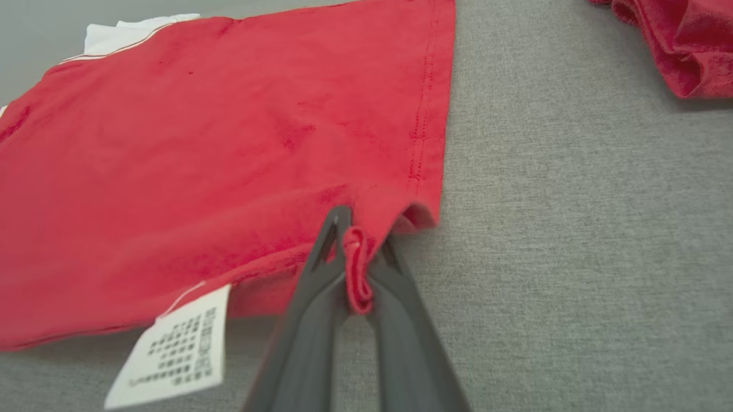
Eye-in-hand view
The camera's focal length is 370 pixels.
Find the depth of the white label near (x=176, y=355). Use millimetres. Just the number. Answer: 87
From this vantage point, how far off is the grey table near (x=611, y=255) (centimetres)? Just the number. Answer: 15.9
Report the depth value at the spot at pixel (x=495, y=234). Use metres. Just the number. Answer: 0.173
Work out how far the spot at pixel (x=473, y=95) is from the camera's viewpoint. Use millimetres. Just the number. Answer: 220
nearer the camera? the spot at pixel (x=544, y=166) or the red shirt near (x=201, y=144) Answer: spot at pixel (x=544, y=166)
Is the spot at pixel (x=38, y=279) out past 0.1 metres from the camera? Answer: Yes
